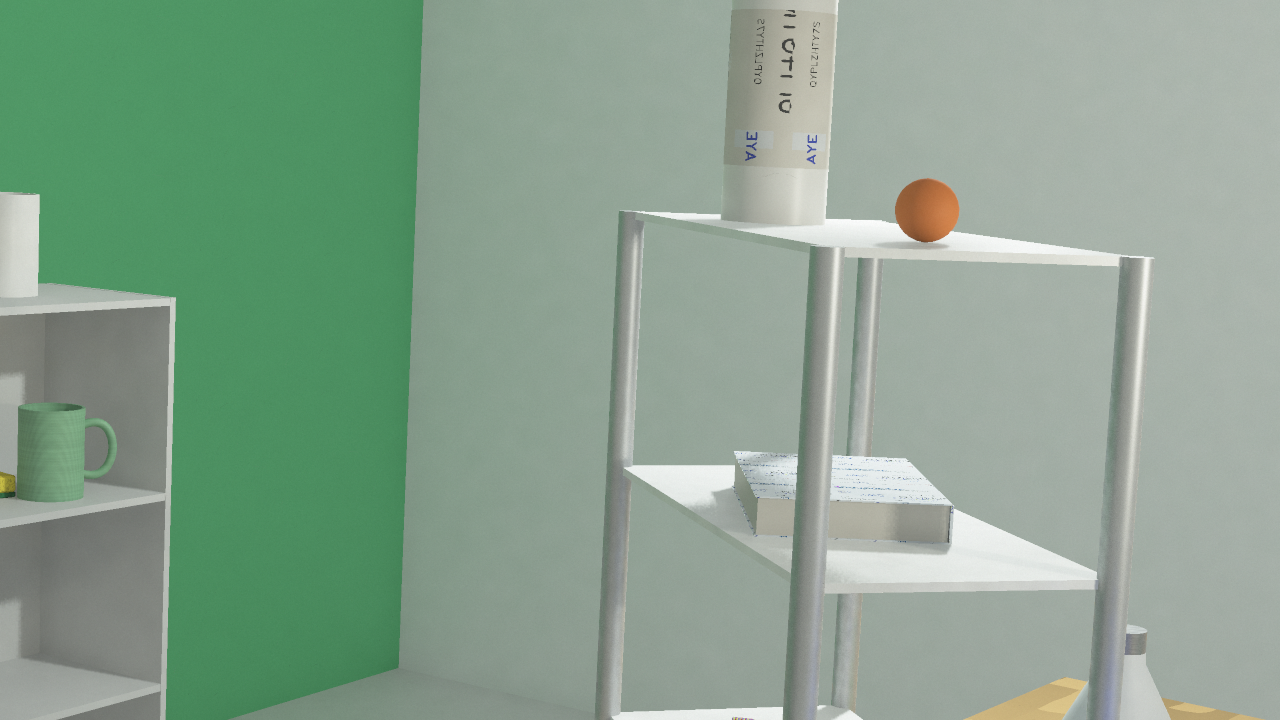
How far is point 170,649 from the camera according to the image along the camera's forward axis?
4480 millimetres

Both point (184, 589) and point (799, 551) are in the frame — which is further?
point (184, 589)

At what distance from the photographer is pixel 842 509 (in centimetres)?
132.2

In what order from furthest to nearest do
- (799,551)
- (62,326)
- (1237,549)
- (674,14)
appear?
1. (674,14)
2. (1237,549)
3. (62,326)
4. (799,551)

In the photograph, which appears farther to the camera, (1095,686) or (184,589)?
(184,589)

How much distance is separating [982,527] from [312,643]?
3.679 meters

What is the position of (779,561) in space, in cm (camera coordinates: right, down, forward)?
(8.5, 12.3, 124.5)

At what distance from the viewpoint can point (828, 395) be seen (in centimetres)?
116.4

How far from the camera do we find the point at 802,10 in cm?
142.8

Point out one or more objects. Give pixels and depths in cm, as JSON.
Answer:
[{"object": "ball", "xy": [927, 210], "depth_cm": 125.3}]

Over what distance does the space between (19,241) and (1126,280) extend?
1450 mm

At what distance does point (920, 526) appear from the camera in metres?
1.325

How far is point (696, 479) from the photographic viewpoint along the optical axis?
1530 millimetres

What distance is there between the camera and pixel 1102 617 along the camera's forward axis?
123.5 cm

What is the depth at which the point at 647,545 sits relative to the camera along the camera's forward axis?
4.745 m

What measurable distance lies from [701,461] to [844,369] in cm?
42.7

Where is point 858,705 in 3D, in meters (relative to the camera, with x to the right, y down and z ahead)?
(0.480, 0.759, 4.475)

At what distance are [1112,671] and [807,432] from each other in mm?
251
